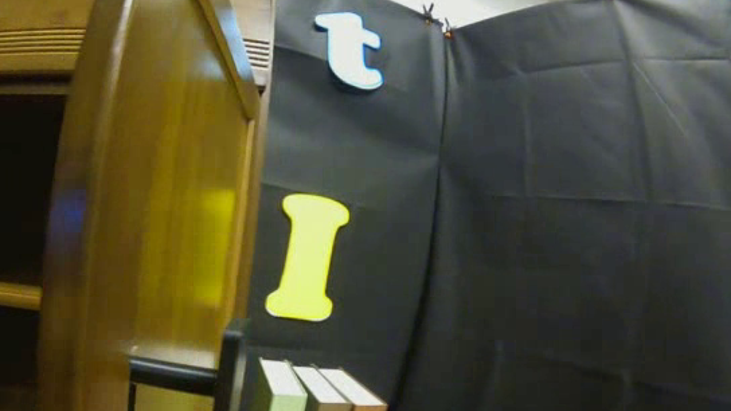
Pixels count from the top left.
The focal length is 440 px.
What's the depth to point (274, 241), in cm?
95.3 cm
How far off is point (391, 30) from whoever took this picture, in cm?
121.3 cm
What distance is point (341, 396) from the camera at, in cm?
47.1 cm
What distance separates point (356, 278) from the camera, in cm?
104.6 cm
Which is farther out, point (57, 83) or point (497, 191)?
point (497, 191)
